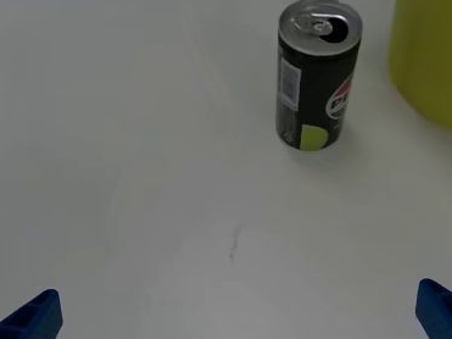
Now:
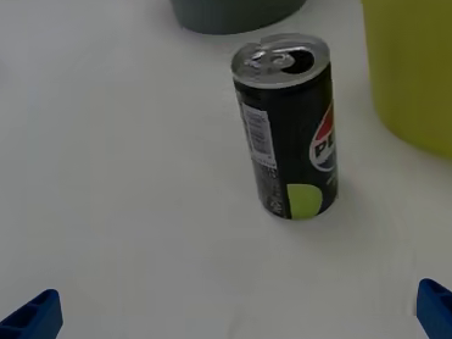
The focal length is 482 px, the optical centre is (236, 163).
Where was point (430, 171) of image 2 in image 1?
[420, 129]
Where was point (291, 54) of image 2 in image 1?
[330, 21]
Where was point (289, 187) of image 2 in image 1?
[303, 126]
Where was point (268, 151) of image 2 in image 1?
[294, 98]
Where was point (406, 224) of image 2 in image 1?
[389, 172]
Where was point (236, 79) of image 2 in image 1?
[281, 37]
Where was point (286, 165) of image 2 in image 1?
[305, 110]
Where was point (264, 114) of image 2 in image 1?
[299, 71]
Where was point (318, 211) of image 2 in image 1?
[322, 146]
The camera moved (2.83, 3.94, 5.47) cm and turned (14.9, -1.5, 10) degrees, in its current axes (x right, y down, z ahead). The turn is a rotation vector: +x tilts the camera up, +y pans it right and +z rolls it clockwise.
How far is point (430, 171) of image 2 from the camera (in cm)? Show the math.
Match in image 1: (420, 129)
Lens distortion: small
Without the rotation = (420, 129) rotated by (-14.9, 1.5, -10) degrees = (438, 222)
Disparity in y = 222 - 171 = 51 px
Pixels from centre = 222 - 163 = 59 px
Depth = (focal length × move down - pixels from centre × move ahead) / disparity = (482 × 3.94 - 59 × 5.47) / 51 = (1899.08 - 322.73) / 51 = 1576.35 / 51 = 30.9 cm
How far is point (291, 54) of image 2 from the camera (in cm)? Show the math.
Match in image 1: (330, 21)
Lens distortion: small
Without the rotation = (330, 21) rotated by (-14.9, 1.5, -10) degrees = (324, 135)
Disparity in y = 135 - 54 = 81 px
Pixels from centre = 135 - 163 = -28 px
Depth = (focal length × move down - pixels from centre × move ahead) / disparity = (482 × 3.94 - (-28) × 5.47) / 81 = (1899.08 - (-153.16)) / 81 = 2052.24 / 81 = 25.3 cm
